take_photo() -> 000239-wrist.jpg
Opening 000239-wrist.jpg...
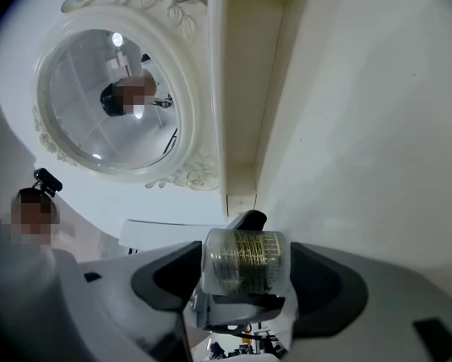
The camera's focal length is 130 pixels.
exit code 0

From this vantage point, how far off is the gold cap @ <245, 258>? 0.095 meters from the camera.
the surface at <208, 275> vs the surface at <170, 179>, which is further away The surface at <170, 179> is more distant.
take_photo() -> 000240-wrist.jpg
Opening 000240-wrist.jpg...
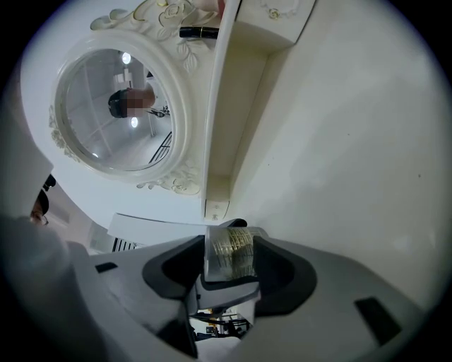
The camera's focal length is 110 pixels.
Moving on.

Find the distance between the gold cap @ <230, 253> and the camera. That's 0.095 meters.
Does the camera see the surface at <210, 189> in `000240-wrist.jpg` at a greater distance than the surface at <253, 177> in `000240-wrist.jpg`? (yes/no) yes
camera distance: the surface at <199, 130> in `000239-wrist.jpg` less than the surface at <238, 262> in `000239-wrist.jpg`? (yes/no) no
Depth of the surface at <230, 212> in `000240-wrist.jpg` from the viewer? Depth: 0.348 meters.
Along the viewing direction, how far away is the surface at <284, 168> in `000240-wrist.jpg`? About 0.113 meters from the camera.
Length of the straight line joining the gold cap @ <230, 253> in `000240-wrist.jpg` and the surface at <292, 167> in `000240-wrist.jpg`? I'd say 0.108 meters.
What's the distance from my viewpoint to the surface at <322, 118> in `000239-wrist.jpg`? Somewhere near 0.077 meters.
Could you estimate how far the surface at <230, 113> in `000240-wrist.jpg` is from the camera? Roughly 0.229 meters.
